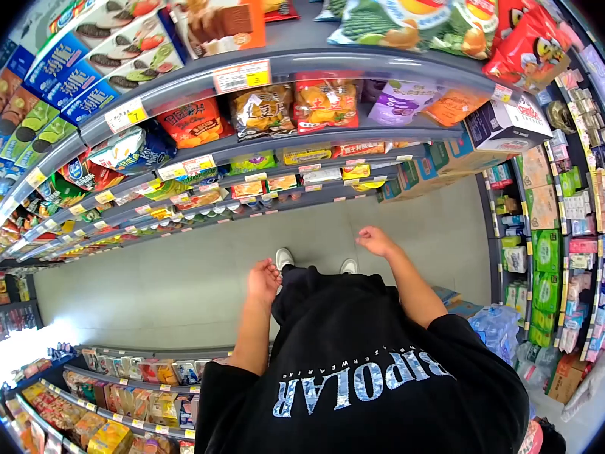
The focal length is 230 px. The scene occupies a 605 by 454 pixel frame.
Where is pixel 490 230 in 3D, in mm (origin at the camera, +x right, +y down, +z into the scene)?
(1567, 11, 1466)

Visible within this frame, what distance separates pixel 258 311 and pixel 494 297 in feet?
6.80

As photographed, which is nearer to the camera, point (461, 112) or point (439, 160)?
point (461, 112)

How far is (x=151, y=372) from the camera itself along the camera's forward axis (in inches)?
42.17

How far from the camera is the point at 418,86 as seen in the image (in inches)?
14.44

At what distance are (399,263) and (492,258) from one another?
1681mm

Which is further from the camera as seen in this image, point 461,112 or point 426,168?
point 426,168

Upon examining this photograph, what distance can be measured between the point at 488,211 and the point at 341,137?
1.63 meters

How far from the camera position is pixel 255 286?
54.9 centimetres

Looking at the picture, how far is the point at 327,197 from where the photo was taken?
1334 millimetres

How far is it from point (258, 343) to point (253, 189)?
25.79 inches

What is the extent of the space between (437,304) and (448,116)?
47.8cm

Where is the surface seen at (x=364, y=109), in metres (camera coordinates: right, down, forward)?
(0.162, -0.308, 0.534)

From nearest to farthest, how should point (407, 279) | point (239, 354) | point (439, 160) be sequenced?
point (239, 354)
point (407, 279)
point (439, 160)

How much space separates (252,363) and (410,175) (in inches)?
38.67

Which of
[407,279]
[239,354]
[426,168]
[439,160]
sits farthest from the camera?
[426,168]

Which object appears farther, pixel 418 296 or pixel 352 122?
pixel 352 122

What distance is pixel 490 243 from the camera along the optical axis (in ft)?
4.82

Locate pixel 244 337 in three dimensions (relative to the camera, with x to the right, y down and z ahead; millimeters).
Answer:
(-130, 245, 464)

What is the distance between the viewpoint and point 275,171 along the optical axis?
76.6cm

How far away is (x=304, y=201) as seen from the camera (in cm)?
132.4

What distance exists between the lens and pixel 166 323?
55.31 inches

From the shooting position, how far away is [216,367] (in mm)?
367
